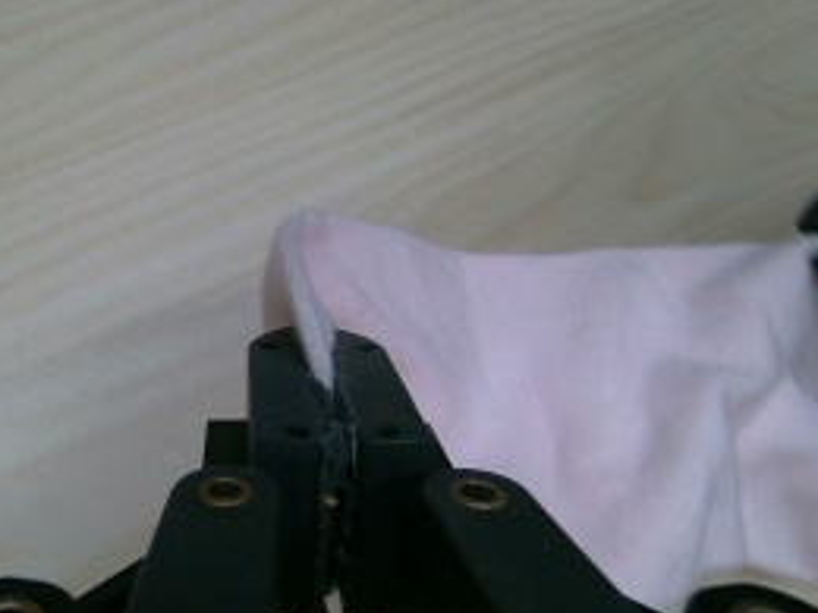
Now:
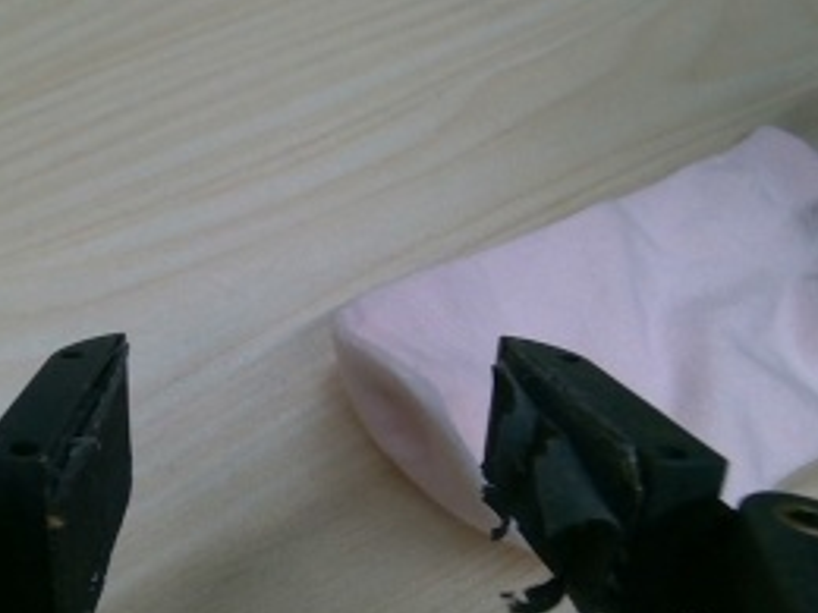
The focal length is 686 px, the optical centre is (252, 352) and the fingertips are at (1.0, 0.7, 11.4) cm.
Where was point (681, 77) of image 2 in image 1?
[626, 194]
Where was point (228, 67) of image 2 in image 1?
[164, 180]
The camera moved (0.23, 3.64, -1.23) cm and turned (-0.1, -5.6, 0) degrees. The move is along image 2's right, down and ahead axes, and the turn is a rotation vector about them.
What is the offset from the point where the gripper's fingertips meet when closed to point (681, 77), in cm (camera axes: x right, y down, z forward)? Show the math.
Same point in image 1: (626, 194)
Lens distortion: small
Without the rotation = (626, 194) rotated by (0.1, 5.6, 0) degrees = (718, 183)
Parallax in y = 183 − 77 = 106 px
Pixels from centre = 183 − 352 = -169 px
Depth = (focal length × move down − pixels from centre × move ahead) / parallax = (686 × 3.64 − (-169) × (-1.23)) / 106 = (2497.04 − 207.87) / 106 = 2289.17 / 106 = 21.6 cm
Right of the camera ≈ 13.7 cm
Down from the camera ≈ -8.8 cm
Offset = (right, down, depth) − fingertips = (13.7, -8.8, 21.6) − (1.0, 0.7, 11.4) = (12.7, -9.5, 10.2) cm
Is that point where the fingertips would close? no
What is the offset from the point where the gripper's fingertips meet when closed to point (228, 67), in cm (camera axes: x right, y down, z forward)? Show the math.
Same point in image 1: (164, 180)
Lens distortion: small
Without the rotation = (164, 180) rotated by (0.1, 5.6, 0) degrees = (231, 180)
Parallax in y = 180 − 67 = 113 px
Pixels from centre = 180 − 352 = -172 px
Depth = (focal length × move down − pixels from centre × move ahead) / parallax = (686 × 3.64 − (-172) × (-1.23)) / 113 = (2497.04 − 211.56) / 113 = 2285.48 / 113 = 20.2 cm
Right of the camera = (x − centre x) × depth / focal length = (228 − 252) × 20.2 / 686 = -0.7 cm
Down from the camera = (y − centre y) × depth / focal length = (67 − 352) × 20.2 / 686 = -8.4 cm
Offset = (right, down, depth) − fingertips = (-0.7, -8.4, 20.2) − (1.0, 0.7, 11.4) = (-1.7, -9.1, 8.8) cm
Is that point where the fingertips would close? no
